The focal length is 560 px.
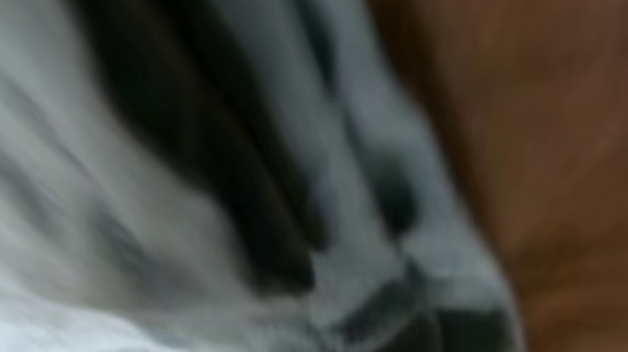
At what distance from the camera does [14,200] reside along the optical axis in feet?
0.238

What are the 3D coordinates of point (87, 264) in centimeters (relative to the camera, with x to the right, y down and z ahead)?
(-3.4, 1.3, 8.2)

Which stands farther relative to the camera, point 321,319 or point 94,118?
point 321,319

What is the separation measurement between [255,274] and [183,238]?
0.011 meters

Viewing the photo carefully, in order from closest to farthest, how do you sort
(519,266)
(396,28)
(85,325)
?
(396,28), (519,266), (85,325)

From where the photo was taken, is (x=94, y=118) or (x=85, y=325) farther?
(x=85, y=325)

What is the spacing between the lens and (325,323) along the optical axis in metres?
0.084

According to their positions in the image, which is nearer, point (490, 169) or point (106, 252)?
point (490, 169)

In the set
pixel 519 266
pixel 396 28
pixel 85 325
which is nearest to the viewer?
pixel 396 28

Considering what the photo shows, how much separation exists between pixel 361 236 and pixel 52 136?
0.038m

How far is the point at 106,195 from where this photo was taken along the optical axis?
0.069 metres

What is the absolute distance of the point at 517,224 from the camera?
0.208ft

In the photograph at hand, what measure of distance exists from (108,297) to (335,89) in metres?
0.057

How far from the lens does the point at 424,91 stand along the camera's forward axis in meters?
0.052

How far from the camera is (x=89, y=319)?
0.313 feet

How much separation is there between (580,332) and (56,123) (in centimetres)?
7.1

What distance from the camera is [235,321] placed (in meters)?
0.088

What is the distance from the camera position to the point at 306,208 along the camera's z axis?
6.6cm

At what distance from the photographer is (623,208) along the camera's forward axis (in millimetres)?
59

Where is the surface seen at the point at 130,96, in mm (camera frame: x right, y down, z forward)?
(-19, -8, 57)

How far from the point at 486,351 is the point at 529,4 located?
0.055 metres

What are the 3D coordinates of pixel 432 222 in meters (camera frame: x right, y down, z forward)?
(0.013, 0.005, 0.064)
